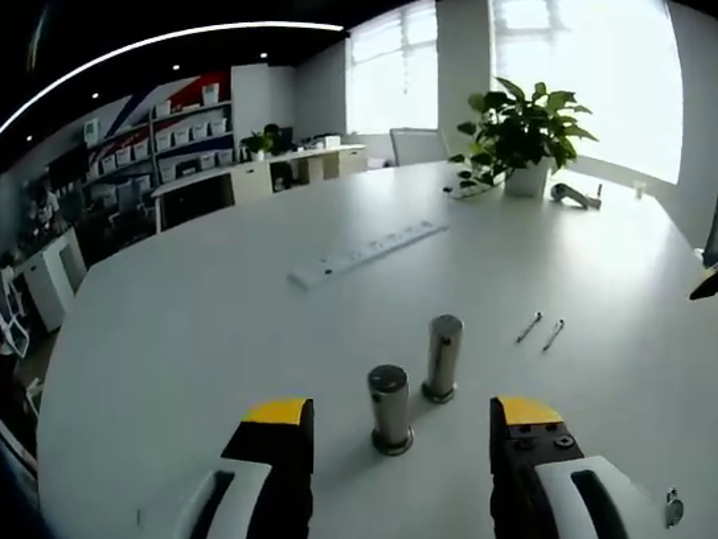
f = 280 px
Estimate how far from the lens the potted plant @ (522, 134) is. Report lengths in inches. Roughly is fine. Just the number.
23
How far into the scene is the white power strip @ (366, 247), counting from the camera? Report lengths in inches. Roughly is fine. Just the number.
16
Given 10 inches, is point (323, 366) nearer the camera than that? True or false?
true
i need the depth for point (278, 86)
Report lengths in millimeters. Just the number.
4309
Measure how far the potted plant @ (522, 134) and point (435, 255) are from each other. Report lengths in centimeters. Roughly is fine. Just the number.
51
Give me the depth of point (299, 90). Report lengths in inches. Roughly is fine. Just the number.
178
